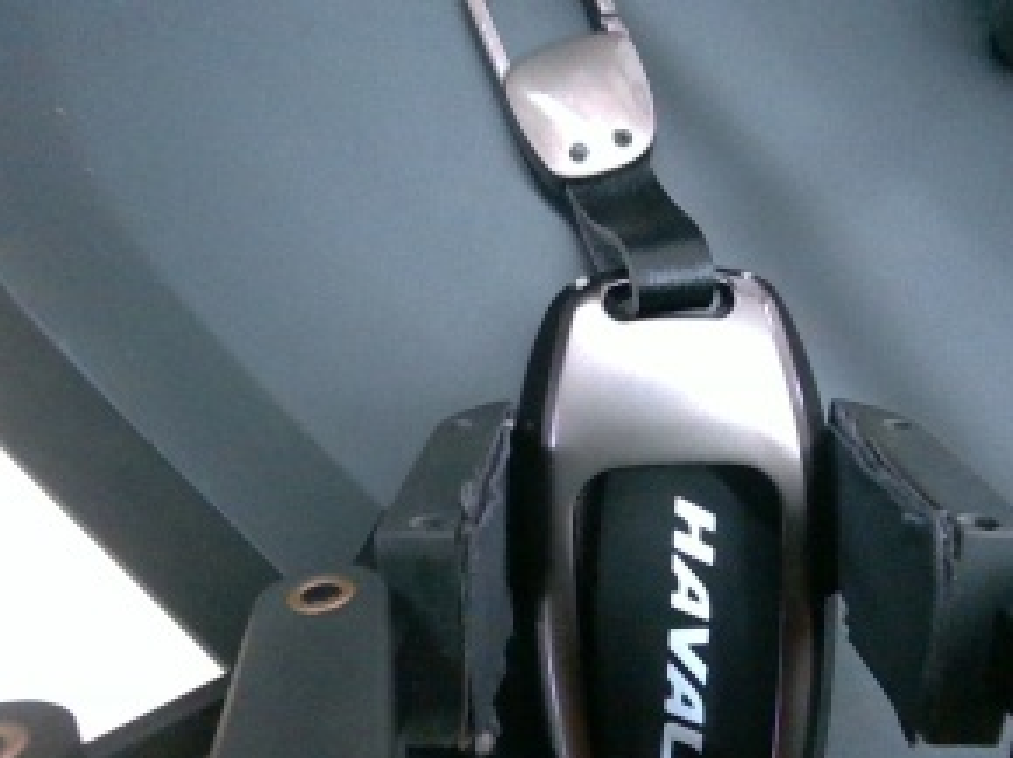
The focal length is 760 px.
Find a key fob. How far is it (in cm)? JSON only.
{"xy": [665, 427], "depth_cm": 8.4}
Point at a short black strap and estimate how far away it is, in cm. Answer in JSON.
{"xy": [640, 235], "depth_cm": 9.1}
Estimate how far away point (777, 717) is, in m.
0.08
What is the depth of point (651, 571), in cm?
8.2
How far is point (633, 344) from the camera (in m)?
0.09
